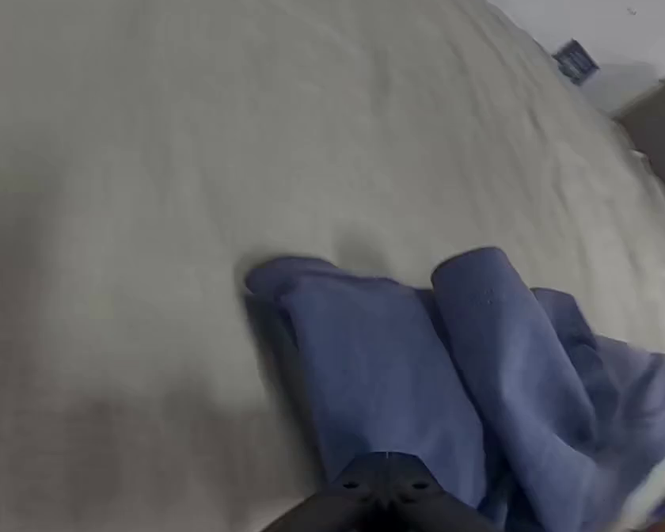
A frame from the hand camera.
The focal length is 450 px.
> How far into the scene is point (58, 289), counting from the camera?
I'd say 0.112 m.
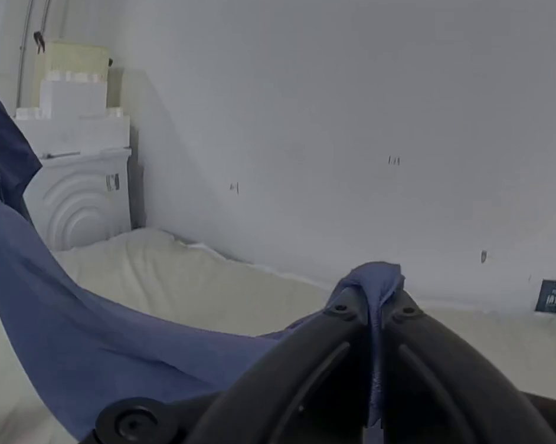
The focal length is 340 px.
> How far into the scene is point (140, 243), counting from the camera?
I'd say 1.355 m.
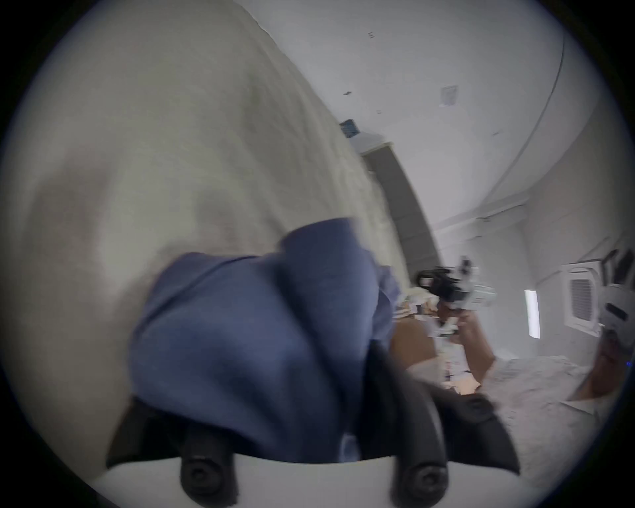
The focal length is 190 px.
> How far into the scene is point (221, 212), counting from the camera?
I'd say 0.093 m.
